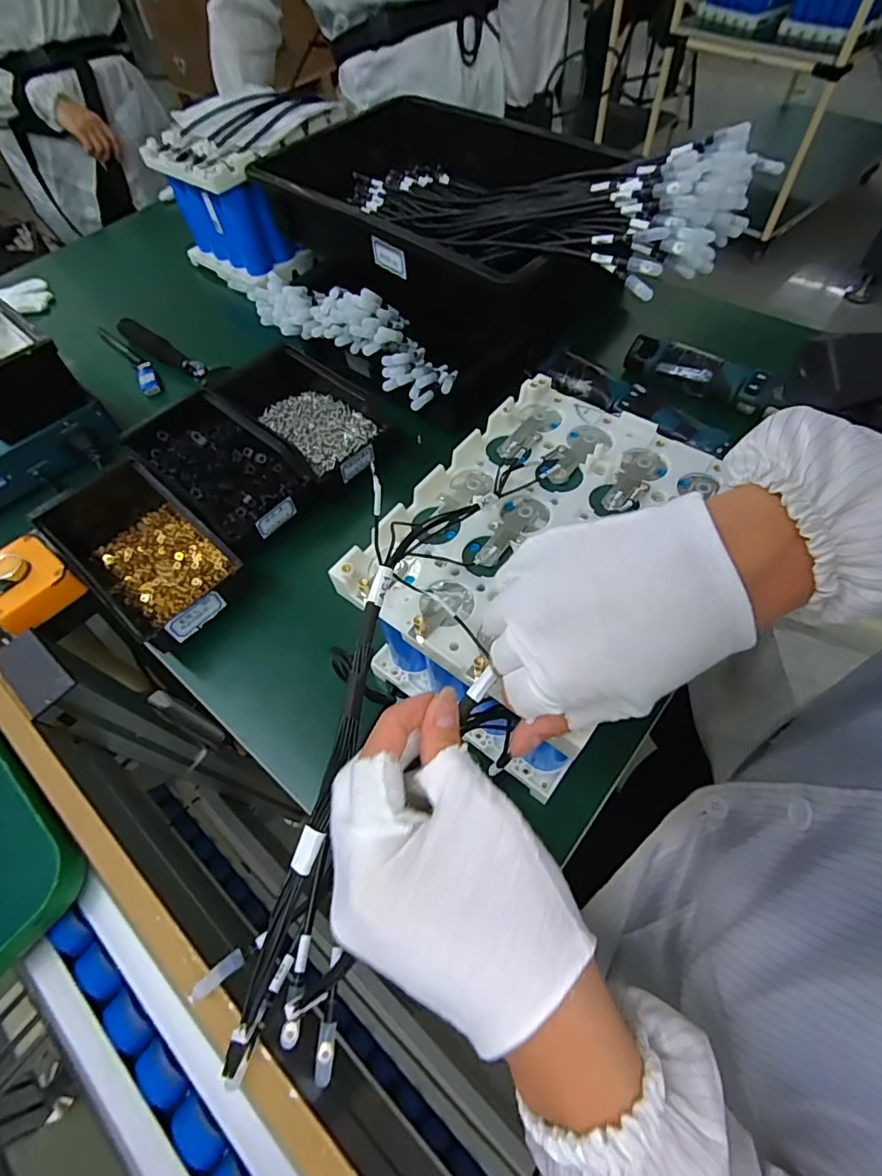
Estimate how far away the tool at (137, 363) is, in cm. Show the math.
Edge pixels: (101, 327), (153, 398)
Actual size parallel to the image plane ≈ 11.9 cm
Size in the image = √((153 − 101)² + (398 − 327)²) = 88 px
Focal length ≈ 520 px
Distance from the camera = focal length × actual size ÷ size in the image = 520 × 11.9 ÷ 88 = 70.3 cm
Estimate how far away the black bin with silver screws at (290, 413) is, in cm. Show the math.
Edge pixels: (235, 370), (364, 472)
Actual size parallel to the image plane ≈ 17.7 cm
Size in the image = √((364 − 235)² + (472 − 370)²) = 164 px
Distance from the camera = focal length × actual size ÷ size in the image = 520 × 17.7 ÷ 164 = 56.1 cm
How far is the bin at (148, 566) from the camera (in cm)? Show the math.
Edge pixels: (69, 491), (205, 625)
Actual size parallel to the image plane ≈ 17.6 cm
Size in the image = √((205 − 69)² + (625 − 491)²) = 191 px
Distance from the camera = focal length × actual size ÷ size in the image = 520 × 17.6 ÷ 191 = 47.9 cm
